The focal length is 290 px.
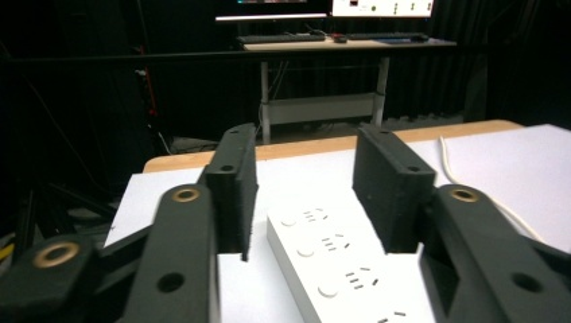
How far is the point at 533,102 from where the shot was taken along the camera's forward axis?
1.297 metres

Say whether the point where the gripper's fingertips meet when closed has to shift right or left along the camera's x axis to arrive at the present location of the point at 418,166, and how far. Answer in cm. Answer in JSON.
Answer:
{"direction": "right", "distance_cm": 2.8}

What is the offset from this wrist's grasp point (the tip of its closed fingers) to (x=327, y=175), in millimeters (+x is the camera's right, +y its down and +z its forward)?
(53, 19, 326)

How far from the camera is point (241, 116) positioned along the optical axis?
215.5 cm

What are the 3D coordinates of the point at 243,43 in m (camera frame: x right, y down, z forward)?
(-0.209, -0.580, 1.431)

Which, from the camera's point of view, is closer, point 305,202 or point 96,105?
point 305,202

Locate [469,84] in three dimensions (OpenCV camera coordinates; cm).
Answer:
(95.9, -40.6, 151.6)

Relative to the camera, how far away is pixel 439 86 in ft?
8.233

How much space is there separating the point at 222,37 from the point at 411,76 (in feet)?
5.139

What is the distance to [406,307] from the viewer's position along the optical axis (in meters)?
0.205

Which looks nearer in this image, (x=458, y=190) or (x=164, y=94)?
(x=458, y=190)

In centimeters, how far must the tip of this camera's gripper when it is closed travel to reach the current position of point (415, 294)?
20.6

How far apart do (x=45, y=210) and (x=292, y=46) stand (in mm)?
1260

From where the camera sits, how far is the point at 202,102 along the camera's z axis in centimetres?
212.8

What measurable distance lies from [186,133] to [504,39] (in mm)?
2016

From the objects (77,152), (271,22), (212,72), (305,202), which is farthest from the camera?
(212,72)

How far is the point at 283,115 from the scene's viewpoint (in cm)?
189.6

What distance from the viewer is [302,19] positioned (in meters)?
1.654

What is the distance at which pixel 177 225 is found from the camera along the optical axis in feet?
0.213

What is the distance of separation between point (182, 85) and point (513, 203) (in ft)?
6.812

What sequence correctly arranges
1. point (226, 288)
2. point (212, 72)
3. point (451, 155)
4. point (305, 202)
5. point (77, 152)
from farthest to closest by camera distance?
point (212, 72)
point (77, 152)
point (451, 155)
point (305, 202)
point (226, 288)

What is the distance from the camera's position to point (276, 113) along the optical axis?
1885 millimetres

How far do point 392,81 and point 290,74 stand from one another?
0.870m

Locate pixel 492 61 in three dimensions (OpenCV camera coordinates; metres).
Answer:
(0.970, -0.473, 1.361)

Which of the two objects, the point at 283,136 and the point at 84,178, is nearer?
the point at 84,178

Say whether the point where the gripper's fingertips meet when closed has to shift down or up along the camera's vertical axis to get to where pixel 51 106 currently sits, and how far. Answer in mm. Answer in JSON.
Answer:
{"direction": "up", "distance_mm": 218}

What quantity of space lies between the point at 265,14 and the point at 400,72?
52.54 inches
